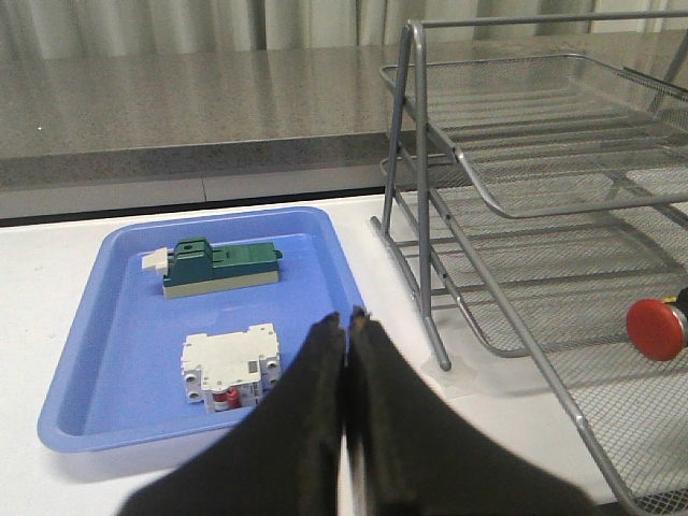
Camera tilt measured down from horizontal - 33°
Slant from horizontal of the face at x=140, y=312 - 1°
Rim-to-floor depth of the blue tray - 0.03 m
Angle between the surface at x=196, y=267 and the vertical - 2°
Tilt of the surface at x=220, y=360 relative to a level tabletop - 1°
